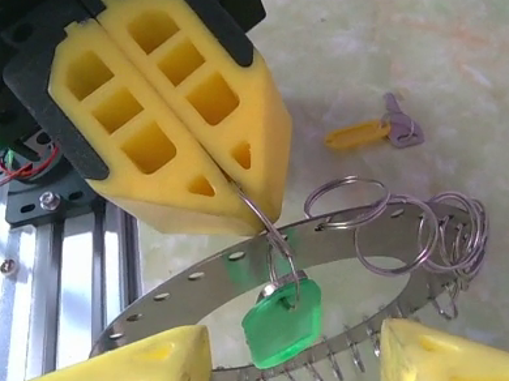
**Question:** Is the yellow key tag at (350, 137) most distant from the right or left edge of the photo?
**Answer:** Left.

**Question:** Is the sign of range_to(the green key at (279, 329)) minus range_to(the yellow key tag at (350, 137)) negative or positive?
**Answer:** Negative.

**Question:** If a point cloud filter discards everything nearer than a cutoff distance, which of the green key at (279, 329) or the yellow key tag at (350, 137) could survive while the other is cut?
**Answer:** The yellow key tag.

